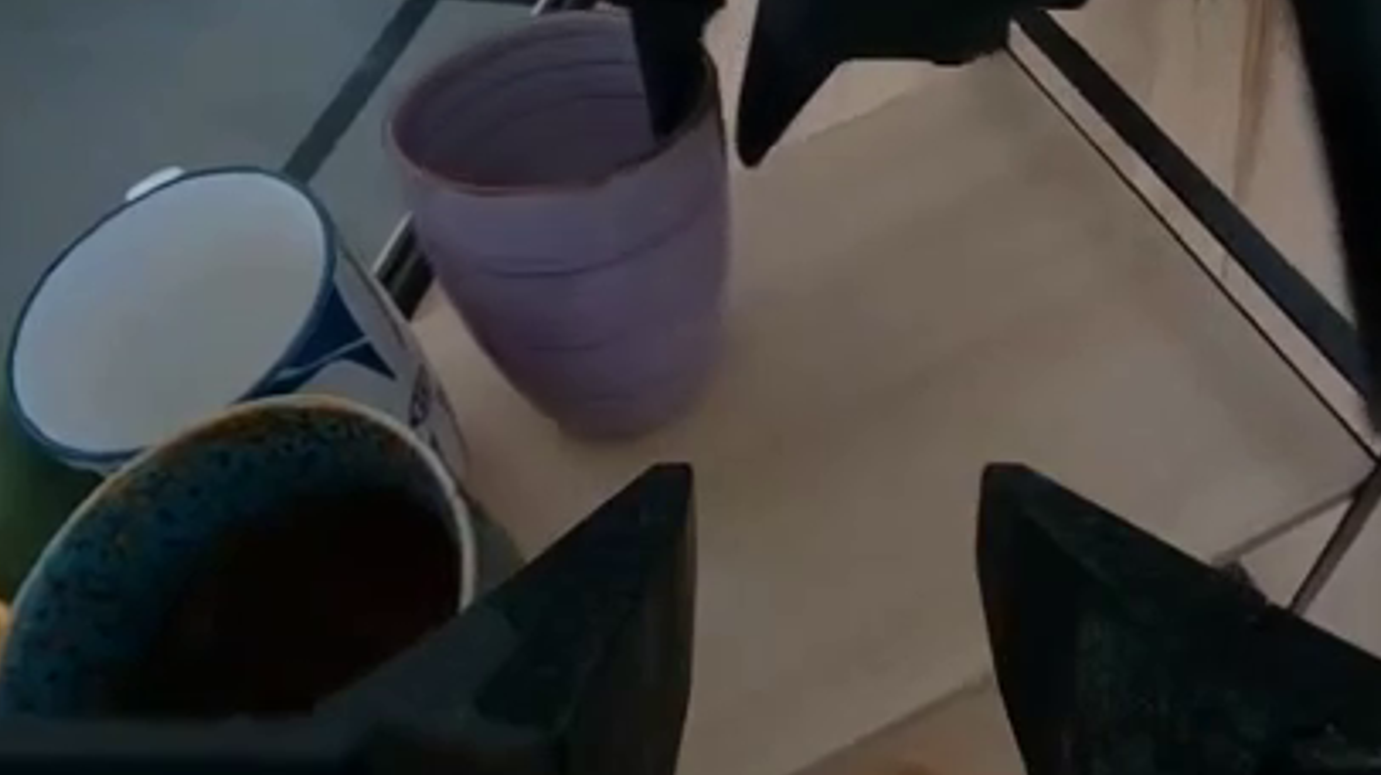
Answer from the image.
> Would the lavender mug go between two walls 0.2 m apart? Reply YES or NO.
YES.
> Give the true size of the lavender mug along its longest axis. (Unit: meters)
0.123 m.
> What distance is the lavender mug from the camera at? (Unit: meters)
0.264 m.
